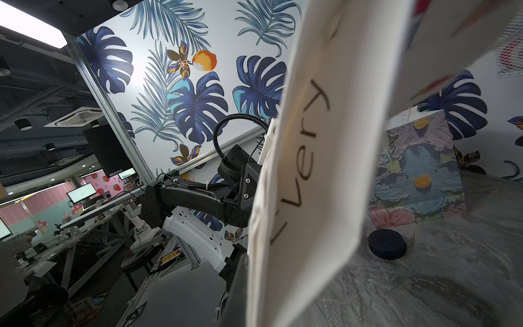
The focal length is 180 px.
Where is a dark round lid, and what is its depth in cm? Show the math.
Location: (387, 245)
Endpoints: (387, 229), (387, 259)
Span in the image = 259 - 229 = 30 px
Physical span ≈ 7.8 cm
Depth = focal length · physical span / span in the image = 180 · 7.8 / 30 = 46.8 cm
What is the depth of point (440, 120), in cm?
42.9
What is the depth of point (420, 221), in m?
0.51
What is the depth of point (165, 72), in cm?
67.7
